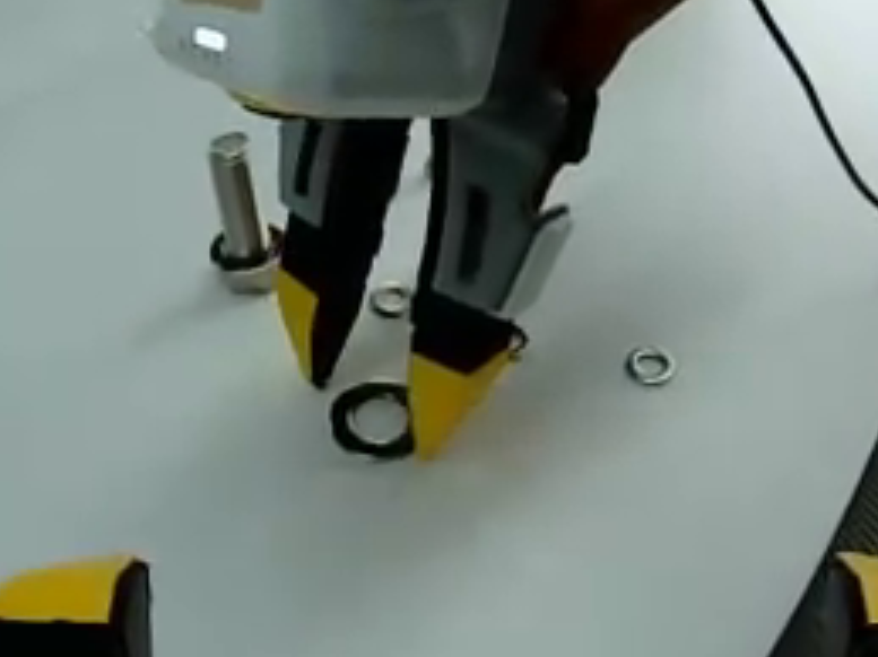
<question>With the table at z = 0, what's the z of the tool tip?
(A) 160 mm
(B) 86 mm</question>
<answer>(B)</answer>
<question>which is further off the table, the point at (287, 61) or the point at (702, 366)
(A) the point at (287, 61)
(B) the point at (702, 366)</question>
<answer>(A)</answer>
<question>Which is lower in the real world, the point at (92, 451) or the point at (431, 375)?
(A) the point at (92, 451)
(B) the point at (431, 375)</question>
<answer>(A)</answer>
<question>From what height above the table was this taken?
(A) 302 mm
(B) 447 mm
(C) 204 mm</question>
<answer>(C)</answer>
